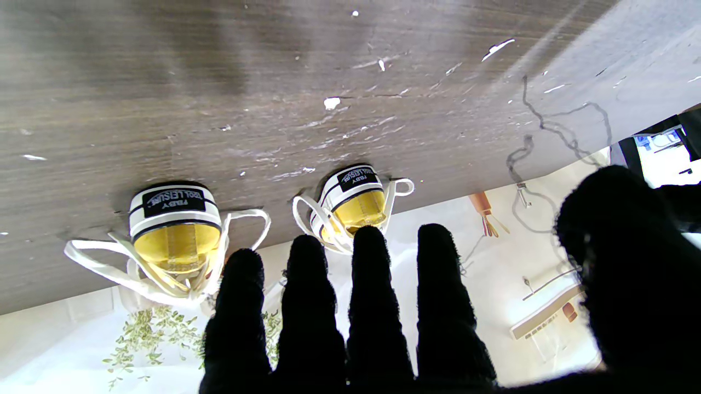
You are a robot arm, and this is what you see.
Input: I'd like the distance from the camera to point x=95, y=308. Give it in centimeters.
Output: About 46.9 cm from the camera.
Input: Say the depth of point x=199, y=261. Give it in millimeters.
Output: The depth is 232 mm.
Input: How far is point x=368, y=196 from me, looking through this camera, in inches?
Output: Depth: 12.3 in.
